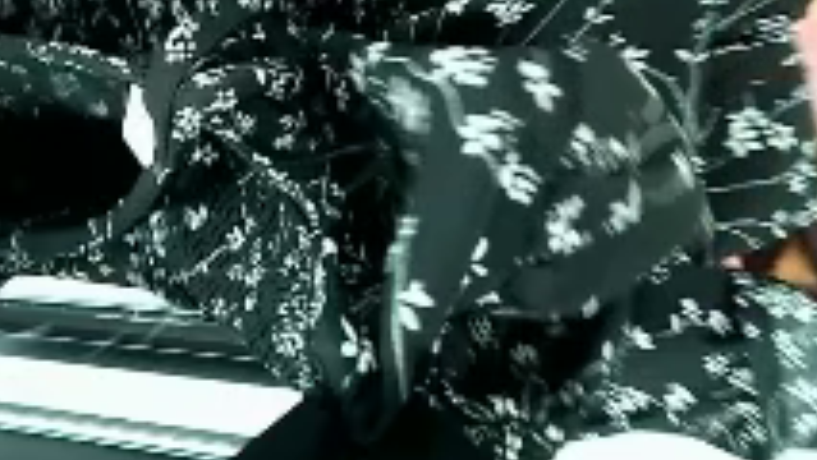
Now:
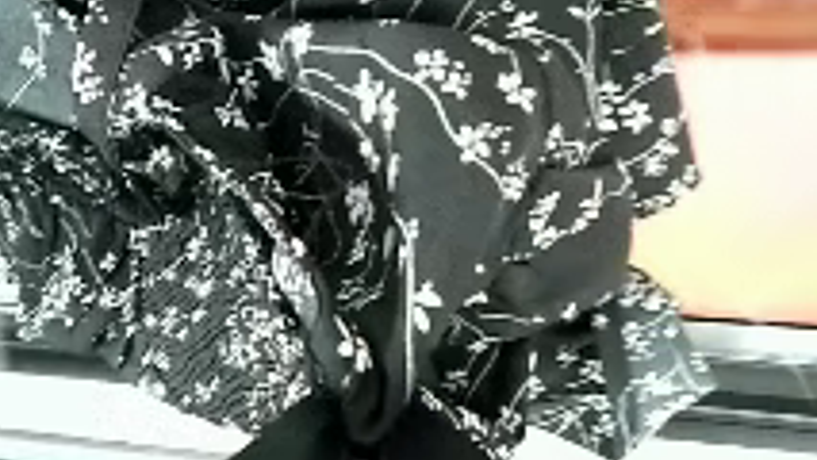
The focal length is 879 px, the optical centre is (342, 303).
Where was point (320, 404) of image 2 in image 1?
on the gripper
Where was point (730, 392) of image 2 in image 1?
out of view
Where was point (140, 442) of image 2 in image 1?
hidden
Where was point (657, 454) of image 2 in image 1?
out of view
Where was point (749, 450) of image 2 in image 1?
out of view
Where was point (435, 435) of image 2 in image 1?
on the gripper
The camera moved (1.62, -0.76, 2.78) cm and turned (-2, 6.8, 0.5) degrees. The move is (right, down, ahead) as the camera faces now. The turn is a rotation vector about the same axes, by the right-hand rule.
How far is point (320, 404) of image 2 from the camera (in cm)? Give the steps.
Match in image 1: it moves with the camera, so can't triangulate
Estimated depth ≈ 13.7 cm
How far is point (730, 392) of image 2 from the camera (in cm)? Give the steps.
Match in image 1: out of view, so can't triangulate
Estimated depth ≈ 28.6 cm
